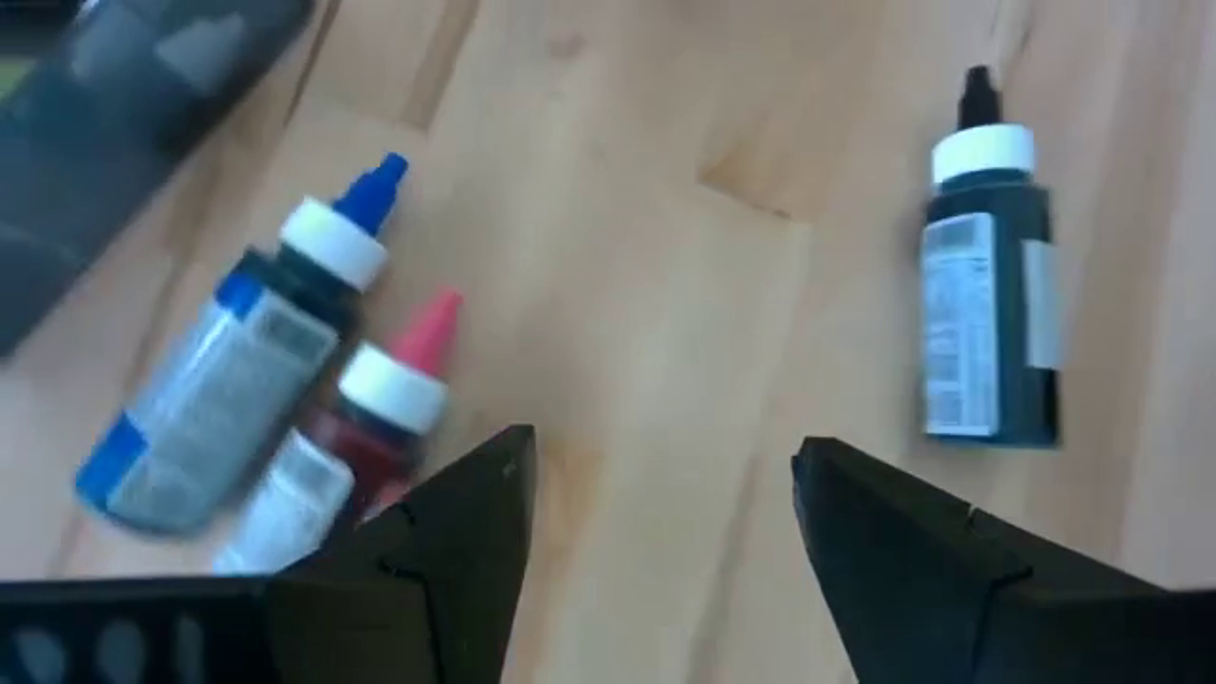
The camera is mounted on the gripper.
Which of these is longer in real life, the stray bottle at column 175, row 453 or the white cap at column 318, row 234?
=> The stray bottle.
As the camera sees it, how much left or right, up or down, and forward or back does the red bottle at column 344, row 458 need to travel to get to the white cap at column 318, row 234?
=> Left 0.012 m / up 0.059 m / forward 0.011 m.
Taking the white cap at column 318, row 234 as the starting point, is the stray bottle at column 175, row 453 up or down in the frame?
=> Down.
